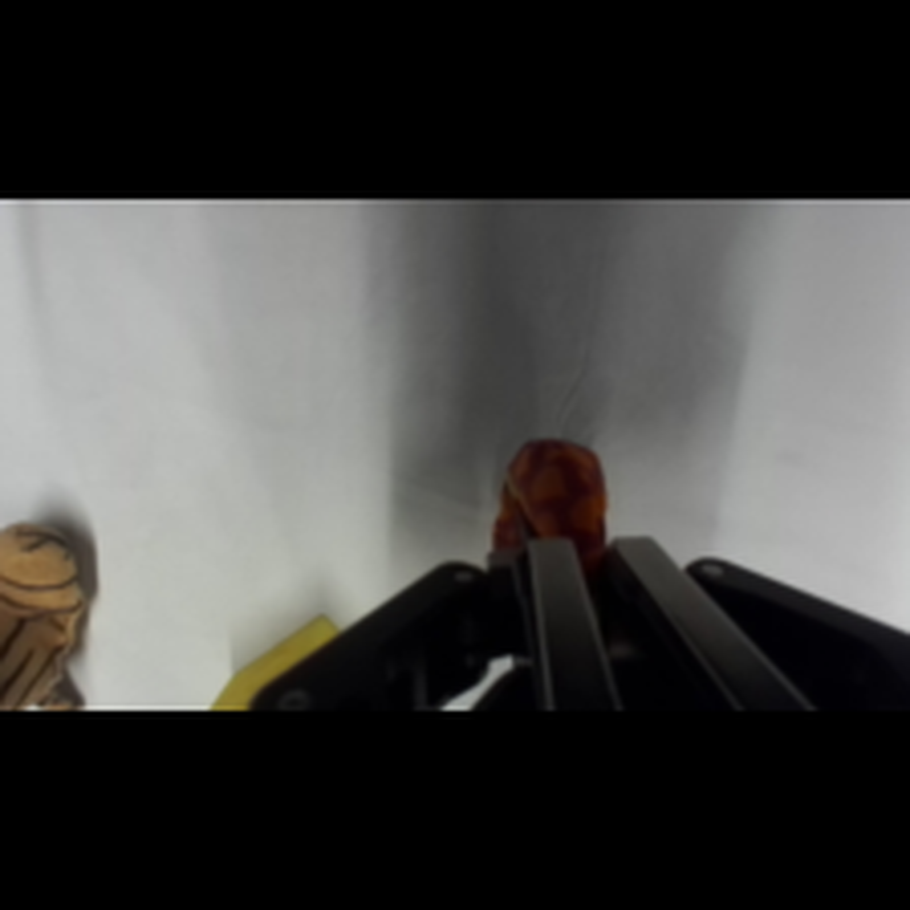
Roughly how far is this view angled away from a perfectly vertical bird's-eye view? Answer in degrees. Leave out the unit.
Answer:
11
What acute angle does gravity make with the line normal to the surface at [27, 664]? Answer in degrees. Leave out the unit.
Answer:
90
